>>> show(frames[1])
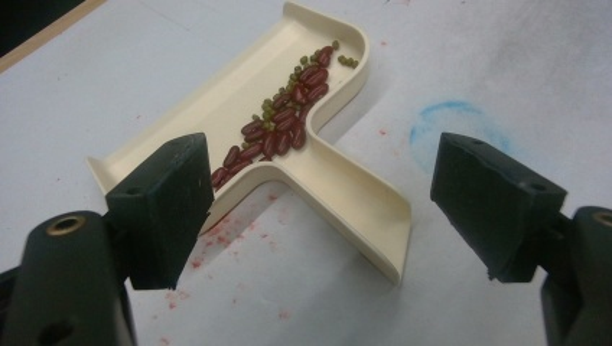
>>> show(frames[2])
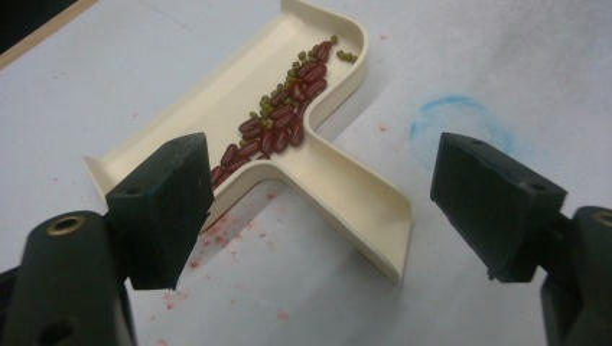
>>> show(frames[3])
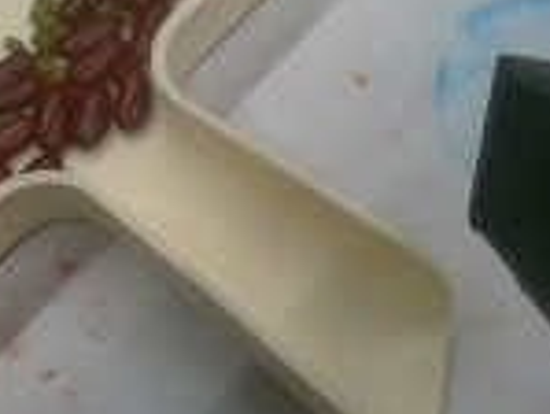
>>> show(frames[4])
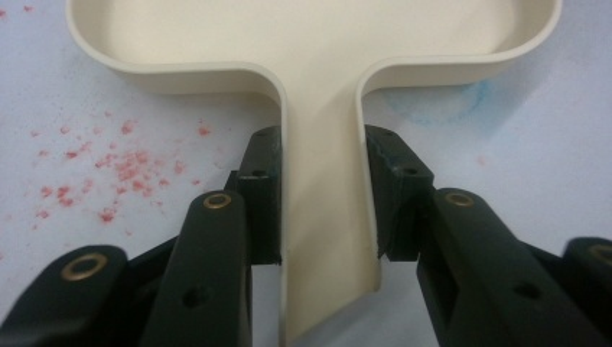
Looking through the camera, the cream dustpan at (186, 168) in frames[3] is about 6 inches away.
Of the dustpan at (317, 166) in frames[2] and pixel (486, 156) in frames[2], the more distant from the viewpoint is the dustpan at (317, 166) in frames[2].
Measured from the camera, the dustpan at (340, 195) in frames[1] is 6 inches away.
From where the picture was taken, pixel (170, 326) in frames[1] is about 6 inches away.
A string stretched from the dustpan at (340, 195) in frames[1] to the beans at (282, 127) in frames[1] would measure 2 inches.
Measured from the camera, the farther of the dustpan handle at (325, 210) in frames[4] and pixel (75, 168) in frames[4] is pixel (75, 168) in frames[4].
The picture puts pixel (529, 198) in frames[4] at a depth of 5 inches.
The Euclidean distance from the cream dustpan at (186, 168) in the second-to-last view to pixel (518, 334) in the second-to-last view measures 3 inches.
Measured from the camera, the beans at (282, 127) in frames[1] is 7 inches away.
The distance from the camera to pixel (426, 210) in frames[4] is 3 inches.
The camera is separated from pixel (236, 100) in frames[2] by 8 inches.
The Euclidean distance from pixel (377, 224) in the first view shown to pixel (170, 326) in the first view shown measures 4 inches.
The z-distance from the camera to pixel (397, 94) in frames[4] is 5 inches.
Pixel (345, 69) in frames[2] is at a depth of 8 inches.
